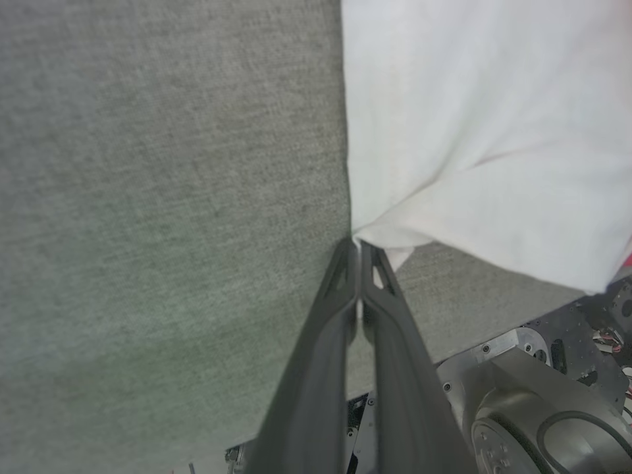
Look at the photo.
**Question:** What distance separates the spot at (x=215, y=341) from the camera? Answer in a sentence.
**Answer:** Relative to the camera, the spot at (x=215, y=341) sits at a depth of 0.103 m.

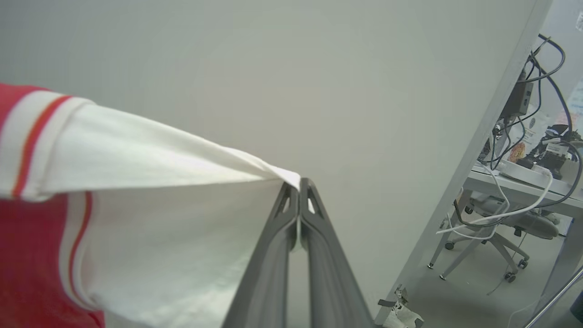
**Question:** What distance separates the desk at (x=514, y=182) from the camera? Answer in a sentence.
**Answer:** Relative to the camera, the desk at (x=514, y=182) sits at a depth of 0.546 m.

